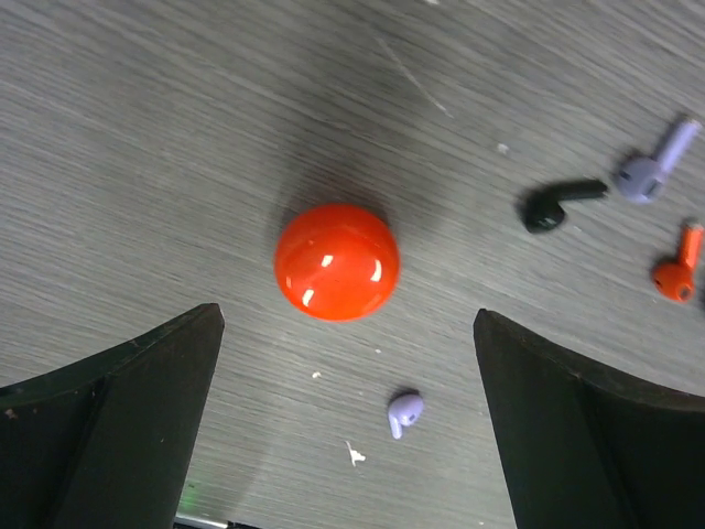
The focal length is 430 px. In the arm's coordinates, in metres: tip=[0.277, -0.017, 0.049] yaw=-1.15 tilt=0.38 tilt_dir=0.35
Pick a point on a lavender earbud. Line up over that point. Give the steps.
Lavender earbud: at (404, 410)
Spot straight below the gripper: (345, 290)
Gap right in the image: about 0.031 m
Gap up in the image: about -0.081 m
Image right, in the arm's axes = (cos(yaw), sin(yaw)) = (cos(-1.15), sin(-1.15)) = (0.408, -0.913)
Image up, in the arm's axes = (-sin(yaw), cos(yaw)) = (0.913, 0.408)
Move = gap right * image right + gap up * image up = 0.031 * (0.408, -0.913) + (-0.081) * (0.913, 0.408) = (-0.061, -0.061) m
New position = tip + move = (0.277, -0.017) + (-0.061, -0.061) = (0.216, -0.078) m
Distance to move = sqrt((-0.061)^2 + (-0.061)^2) = 0.086 m
Already lined up (within 0.02 m)? 0.086 >= 0.02, so no
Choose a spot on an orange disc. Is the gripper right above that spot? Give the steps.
Orange disc: at (336, 258)
Spot straight below the gripper: (345, 290)
Gap right in the image: about -0.003 m
Gap up in the image: about 0.015 m
Image right, in the arm's axes = (cos(yaw), sin(yaw)) = (cos(-1.15), sin(-1.15)) = (0.408, -0.913)
Image up, in the arm's axes = (-sin(yaw), cos(yaw)) = (0.913, 0.408)
Move = gap right * image right + gap up * image up = -0.003 * (0.408, -0.913) + 0.015 * (0.913, 0.408) = (0.012, 0.009) m
New position = tip + move = (0.277, -0.017) + (0.012, 0.009) = (0.289, -0.008) m
Distance to move = sqrt(0.012^2 + 0.009^2) = 0.015 m
Lined up (within 0.02 m)? 0.015 < 0.02, so yes
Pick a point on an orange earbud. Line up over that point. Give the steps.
Orange earbud: at (674, 281)
Spot straight below the gripper: (345, 290)
Gap right in the image: about 0.136 m
Gap up in the image: about -0.002 m
Image right, in the arm's axes = (cos(yaw), sin(yaw)) = (cos(-1.15), sin(-1.15)) = (0.408, -0.913)
Image up, in the arm's axes = (-sin(yaw), cos(yaw)) = (0.913, 0.408)
Move = gap right * image right + gap up * image up = 0.136 * (0.408, -0.913) + (-0.002) * (0.913, 0.408) = (0.054, -0.125) m
New position = tip + move = (0.277, -0.017) + (0.054, -0.125) = (0.331, -0.142) m
Distance to move = sqrt(0.054^2 + (-0.125)^2) = 0.136 m
Already lined up (within 0.02 m)? 0.136 >= 0.02, so no
